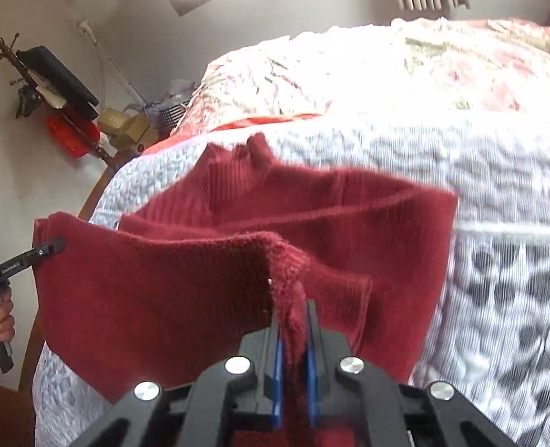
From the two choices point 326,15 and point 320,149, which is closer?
point 320,149

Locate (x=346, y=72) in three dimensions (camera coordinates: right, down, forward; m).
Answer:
(0.223, -0.489, 0.835)

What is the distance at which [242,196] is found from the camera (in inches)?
13.41

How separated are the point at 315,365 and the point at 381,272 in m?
0.152

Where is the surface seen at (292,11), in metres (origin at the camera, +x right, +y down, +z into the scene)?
(0.082, -1.267, 1.409)

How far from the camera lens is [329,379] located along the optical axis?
0.071m

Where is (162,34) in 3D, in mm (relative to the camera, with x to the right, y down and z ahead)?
(-890, -1466, 1797)

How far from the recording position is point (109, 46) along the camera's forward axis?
1.889 meters

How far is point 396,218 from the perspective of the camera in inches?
8.19

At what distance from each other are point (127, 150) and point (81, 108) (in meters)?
0.692

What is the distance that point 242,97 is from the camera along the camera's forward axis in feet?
3.290

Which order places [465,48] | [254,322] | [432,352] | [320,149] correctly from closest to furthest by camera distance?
[254,322] < [432,352] < [320,149] < [465,48]

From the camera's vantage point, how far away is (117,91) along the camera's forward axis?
222.4 centimetres

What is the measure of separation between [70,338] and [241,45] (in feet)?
6.607

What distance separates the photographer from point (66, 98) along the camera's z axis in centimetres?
148.5

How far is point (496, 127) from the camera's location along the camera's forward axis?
0.207 metres

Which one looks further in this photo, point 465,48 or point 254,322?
point 465,48

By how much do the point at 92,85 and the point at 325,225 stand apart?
8.641 ft

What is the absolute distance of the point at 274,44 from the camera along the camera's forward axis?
3.678 ft

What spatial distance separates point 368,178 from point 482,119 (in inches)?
5.56

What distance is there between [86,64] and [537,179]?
2779mm

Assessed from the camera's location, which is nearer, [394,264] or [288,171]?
[394,264]

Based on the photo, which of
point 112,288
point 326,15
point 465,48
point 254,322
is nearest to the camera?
point 254,322
